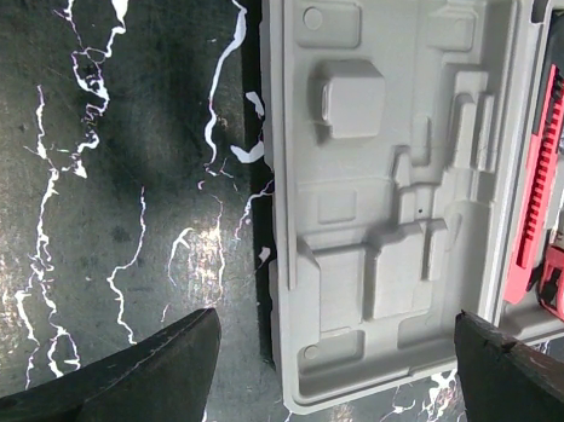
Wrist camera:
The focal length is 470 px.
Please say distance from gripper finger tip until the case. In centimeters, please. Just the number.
12.6

